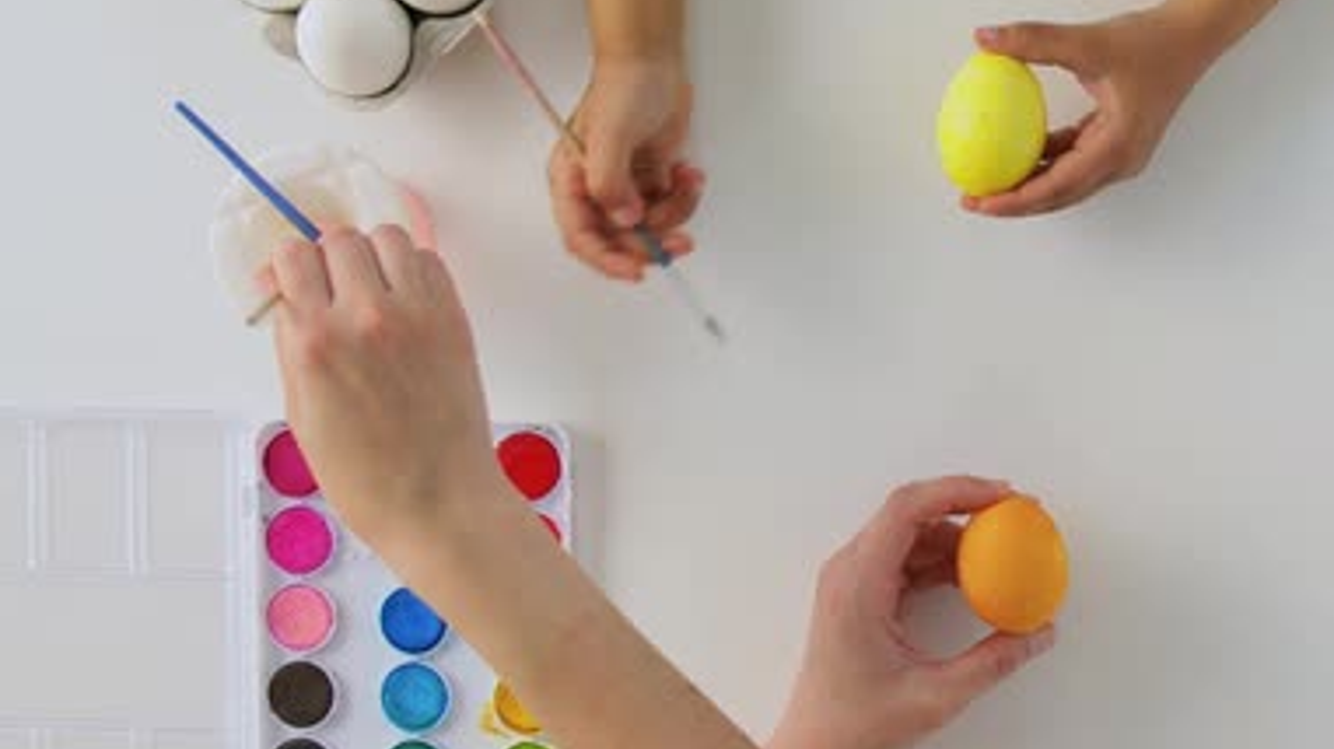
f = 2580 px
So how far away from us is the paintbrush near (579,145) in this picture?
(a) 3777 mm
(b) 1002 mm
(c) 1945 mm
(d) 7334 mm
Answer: b
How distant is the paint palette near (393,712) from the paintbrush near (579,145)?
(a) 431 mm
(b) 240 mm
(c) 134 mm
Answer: b
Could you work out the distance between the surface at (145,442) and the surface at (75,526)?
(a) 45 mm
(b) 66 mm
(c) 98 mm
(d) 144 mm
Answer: a
